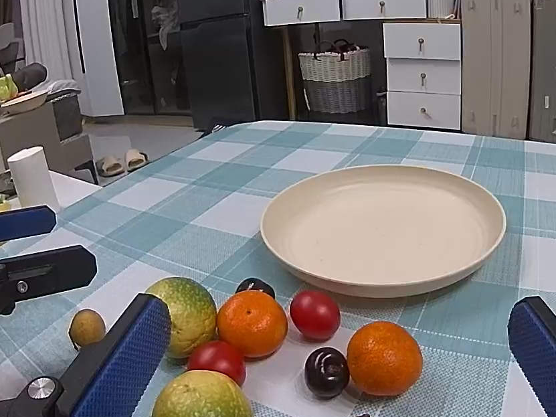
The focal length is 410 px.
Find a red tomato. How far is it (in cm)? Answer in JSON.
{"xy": [314, 314], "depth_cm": 24.0}
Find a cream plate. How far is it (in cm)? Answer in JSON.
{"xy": [366, 230], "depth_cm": 36.4}
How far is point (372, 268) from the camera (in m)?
0.31
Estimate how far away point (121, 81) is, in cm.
318.6
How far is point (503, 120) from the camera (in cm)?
181.1
